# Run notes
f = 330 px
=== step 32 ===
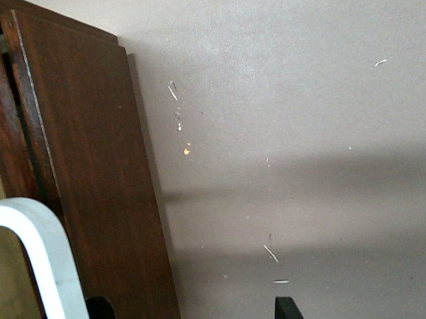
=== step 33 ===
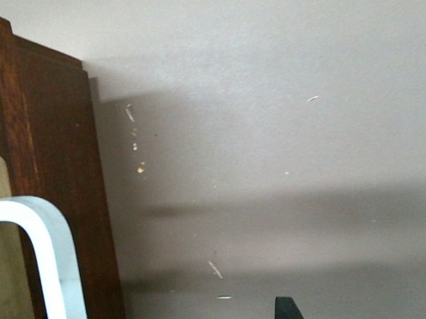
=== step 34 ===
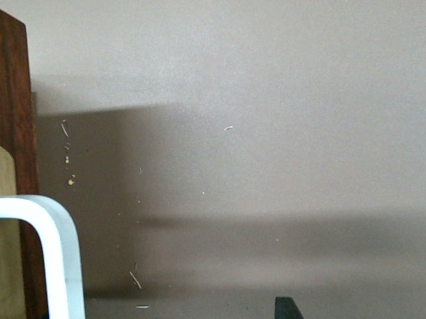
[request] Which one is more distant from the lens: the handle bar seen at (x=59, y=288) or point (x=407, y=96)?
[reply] point (x=407, y=96)
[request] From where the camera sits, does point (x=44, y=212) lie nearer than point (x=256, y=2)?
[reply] yes
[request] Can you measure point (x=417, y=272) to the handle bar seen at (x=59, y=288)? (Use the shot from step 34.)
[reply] 255mm
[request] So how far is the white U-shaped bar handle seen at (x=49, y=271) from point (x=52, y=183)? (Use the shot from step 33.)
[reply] 105mm
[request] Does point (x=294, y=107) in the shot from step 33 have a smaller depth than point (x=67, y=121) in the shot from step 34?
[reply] yes
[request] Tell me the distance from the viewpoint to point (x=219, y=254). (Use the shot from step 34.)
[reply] 269mm
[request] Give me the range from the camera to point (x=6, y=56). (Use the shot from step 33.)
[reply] 162mm
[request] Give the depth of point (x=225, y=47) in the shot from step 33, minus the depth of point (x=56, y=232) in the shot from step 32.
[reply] 131mm
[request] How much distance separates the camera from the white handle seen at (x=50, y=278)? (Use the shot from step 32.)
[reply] 111mm
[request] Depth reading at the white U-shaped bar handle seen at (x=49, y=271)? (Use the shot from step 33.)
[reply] 112mm
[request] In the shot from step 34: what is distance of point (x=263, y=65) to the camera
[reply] 262mm
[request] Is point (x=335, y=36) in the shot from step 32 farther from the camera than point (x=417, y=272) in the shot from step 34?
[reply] no
